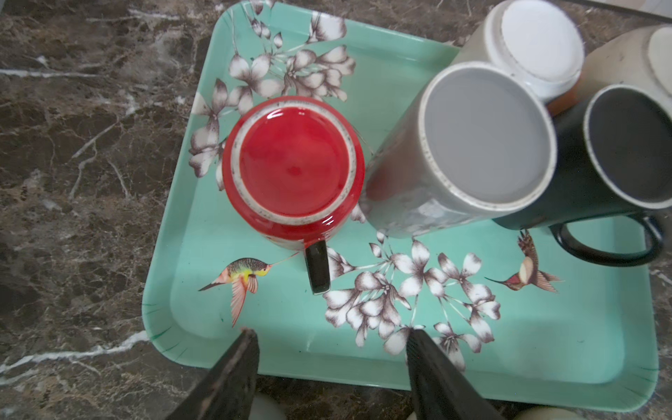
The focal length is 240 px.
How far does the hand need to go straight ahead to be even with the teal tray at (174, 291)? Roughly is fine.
84 mm
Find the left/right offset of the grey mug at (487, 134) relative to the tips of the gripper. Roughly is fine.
right by 79 mm
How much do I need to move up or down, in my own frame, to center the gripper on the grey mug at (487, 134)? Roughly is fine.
up by 67 mm
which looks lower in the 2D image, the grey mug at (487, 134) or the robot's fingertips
the robot's fingertips
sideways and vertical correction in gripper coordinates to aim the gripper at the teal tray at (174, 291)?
left by 127 mm, then down by 53 mm
